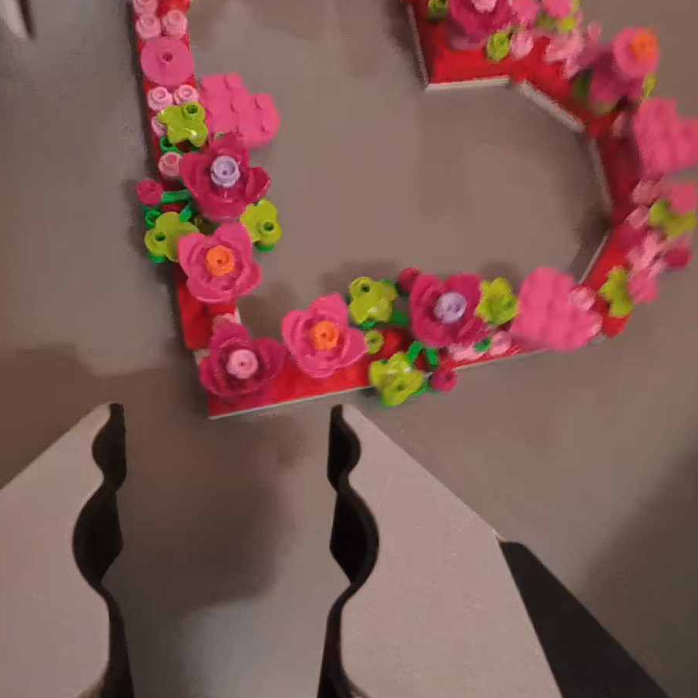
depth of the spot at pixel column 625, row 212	24 cm
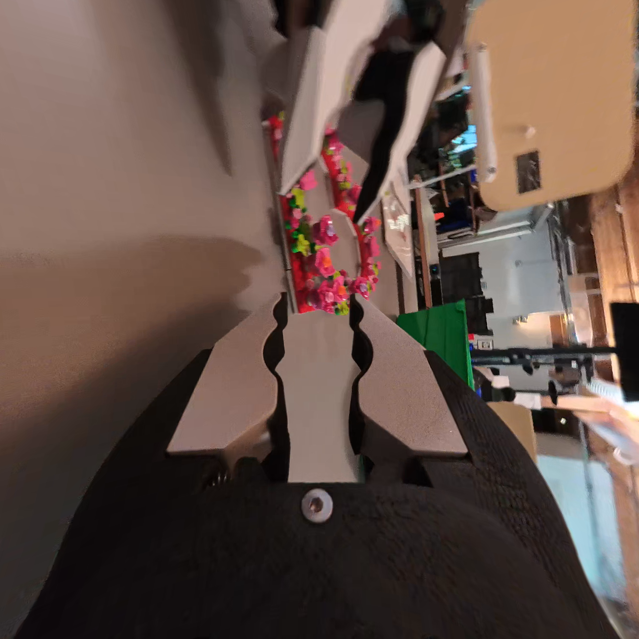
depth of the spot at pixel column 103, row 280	10 cm
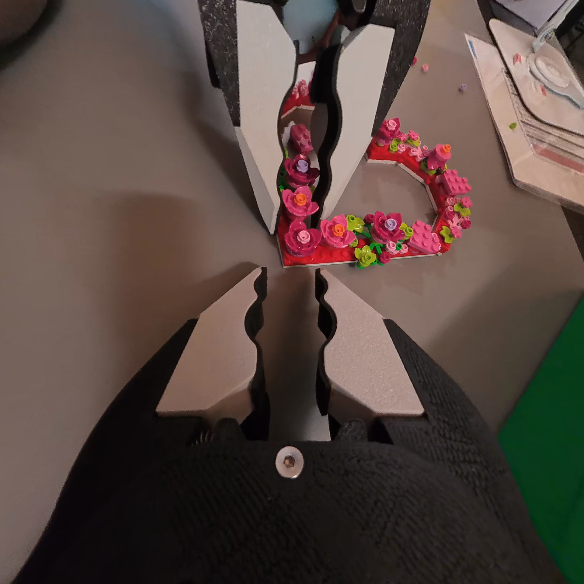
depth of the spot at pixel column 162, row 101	18 cm
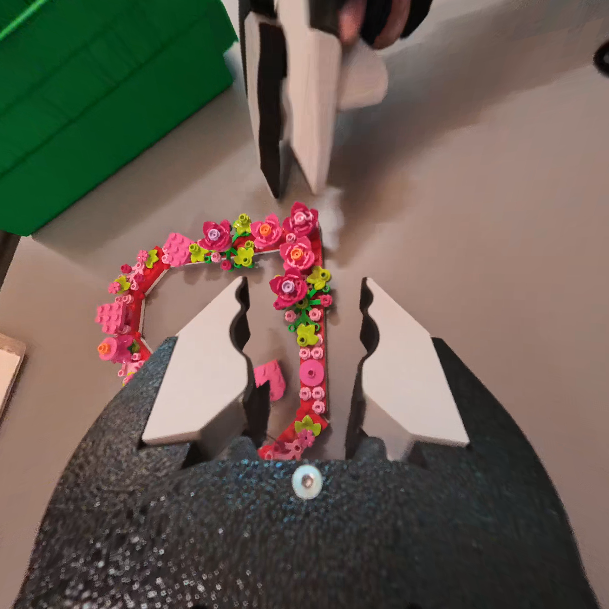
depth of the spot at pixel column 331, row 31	11 cm
